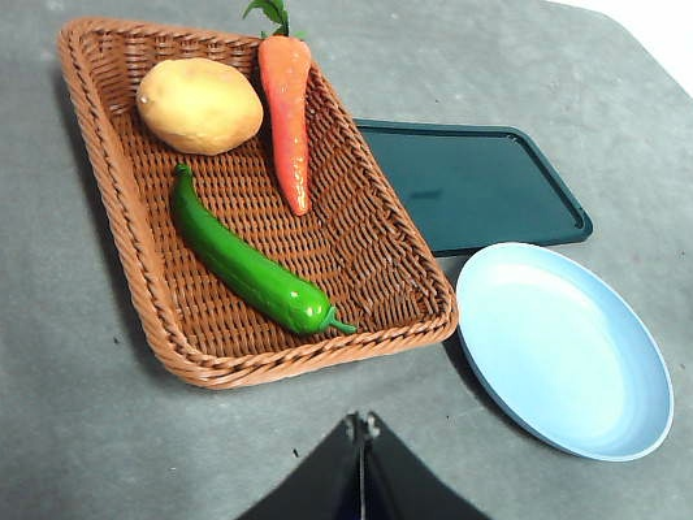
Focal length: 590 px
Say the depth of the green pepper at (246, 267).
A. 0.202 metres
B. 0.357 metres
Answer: B
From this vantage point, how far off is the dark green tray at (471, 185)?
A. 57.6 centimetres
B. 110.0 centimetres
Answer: A
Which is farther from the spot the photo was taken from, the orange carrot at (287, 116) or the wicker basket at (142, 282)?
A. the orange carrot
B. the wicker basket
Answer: A
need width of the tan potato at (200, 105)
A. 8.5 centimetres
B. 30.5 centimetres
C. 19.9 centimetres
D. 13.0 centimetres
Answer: A
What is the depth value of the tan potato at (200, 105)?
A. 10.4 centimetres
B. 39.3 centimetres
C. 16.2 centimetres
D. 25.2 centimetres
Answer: B
